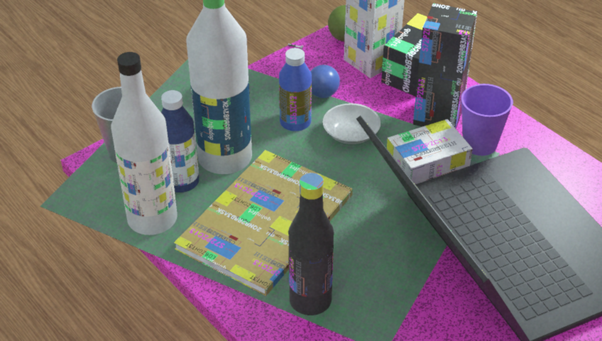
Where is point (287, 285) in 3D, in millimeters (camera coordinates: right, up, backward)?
(-19, -164, -1435)

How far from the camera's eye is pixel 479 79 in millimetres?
2890

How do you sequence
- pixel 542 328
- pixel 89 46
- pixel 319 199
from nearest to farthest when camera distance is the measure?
pixel 319 199, pixel 542 328, pixel 89 46

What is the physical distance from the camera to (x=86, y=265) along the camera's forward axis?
7.826ft

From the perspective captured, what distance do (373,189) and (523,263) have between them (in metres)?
0.264

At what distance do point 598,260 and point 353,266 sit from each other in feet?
1.157

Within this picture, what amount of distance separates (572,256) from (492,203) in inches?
5.83

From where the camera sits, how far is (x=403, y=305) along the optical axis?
1.409 metres

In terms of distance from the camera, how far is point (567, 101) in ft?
9.255

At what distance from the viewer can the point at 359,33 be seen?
1740 millimetres

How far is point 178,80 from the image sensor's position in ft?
5.812

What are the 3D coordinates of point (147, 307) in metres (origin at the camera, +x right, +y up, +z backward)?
(-0.350, -0.313, -2.293)

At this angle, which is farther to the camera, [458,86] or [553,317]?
[458,86]

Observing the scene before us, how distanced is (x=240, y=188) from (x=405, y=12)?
1714mm

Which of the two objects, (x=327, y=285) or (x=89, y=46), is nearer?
(x=327, y=285)

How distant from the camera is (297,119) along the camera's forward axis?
1657 mm

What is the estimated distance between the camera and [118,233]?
1508mm

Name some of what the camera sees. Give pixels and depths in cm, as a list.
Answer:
- book (255, 222): 150.3 cm
- laptop (515, 239): 148.3 cm
